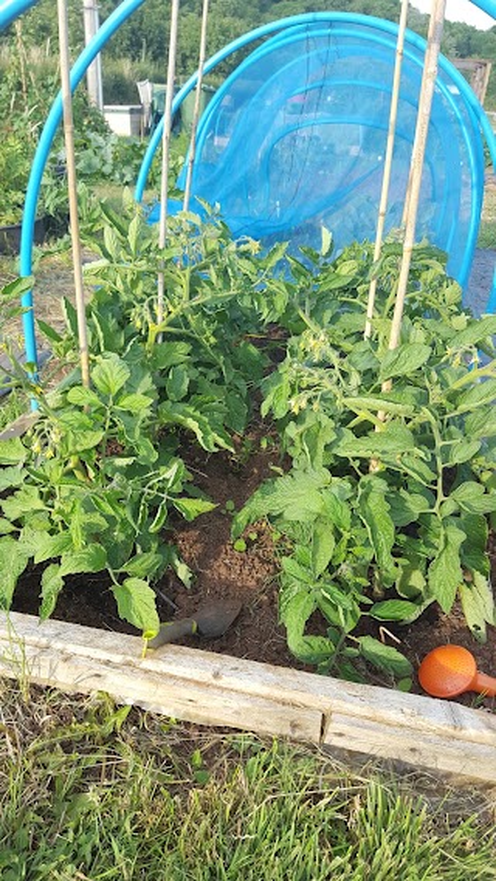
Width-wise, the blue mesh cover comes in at 3.7 feet.
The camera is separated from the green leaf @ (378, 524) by 6.6 feet.
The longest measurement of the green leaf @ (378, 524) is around 0.7 feet.
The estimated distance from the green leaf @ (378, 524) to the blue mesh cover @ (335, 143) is 8.0 feet.
